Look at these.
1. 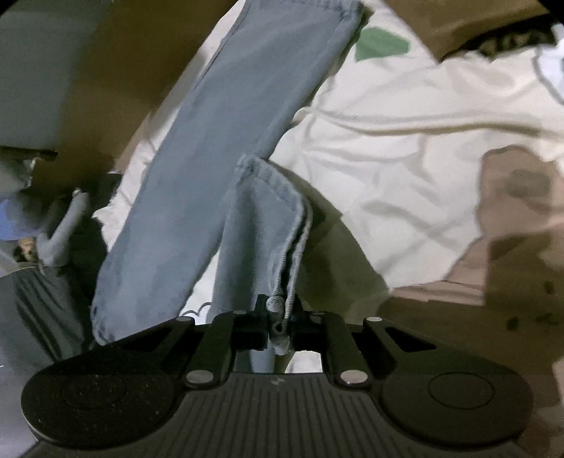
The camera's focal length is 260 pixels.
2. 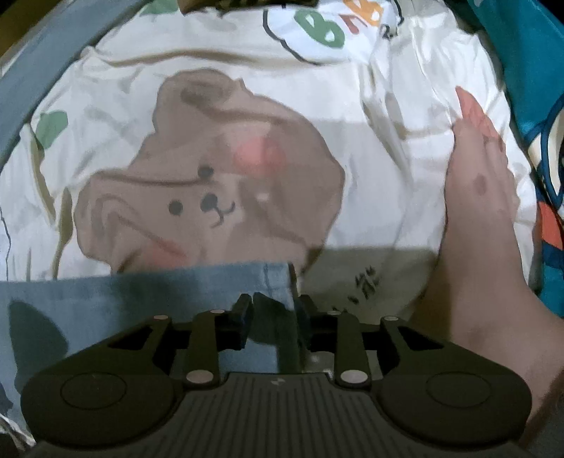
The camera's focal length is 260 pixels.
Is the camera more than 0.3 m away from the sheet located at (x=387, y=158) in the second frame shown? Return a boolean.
False
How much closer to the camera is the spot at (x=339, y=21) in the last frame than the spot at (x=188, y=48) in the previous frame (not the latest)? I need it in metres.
0.203 m
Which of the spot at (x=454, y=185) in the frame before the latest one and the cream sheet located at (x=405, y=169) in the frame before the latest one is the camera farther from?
The cream sheet located at (x=405, y=169) in the frame before the latest one
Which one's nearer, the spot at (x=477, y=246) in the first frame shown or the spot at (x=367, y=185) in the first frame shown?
The spot at (x=477, y=246) in the first frame shown
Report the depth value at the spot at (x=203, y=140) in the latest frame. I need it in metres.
0.173 m
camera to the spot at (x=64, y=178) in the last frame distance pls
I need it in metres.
0.203 m
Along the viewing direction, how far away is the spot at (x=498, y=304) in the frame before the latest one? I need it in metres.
0.121 m
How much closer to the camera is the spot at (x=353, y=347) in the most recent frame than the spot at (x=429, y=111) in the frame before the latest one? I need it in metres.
0.081 m
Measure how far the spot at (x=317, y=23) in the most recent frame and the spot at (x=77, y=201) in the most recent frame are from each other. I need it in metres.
0.266 m
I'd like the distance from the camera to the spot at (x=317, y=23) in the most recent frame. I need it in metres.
0.156 m
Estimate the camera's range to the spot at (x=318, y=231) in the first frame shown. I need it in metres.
0.225 m
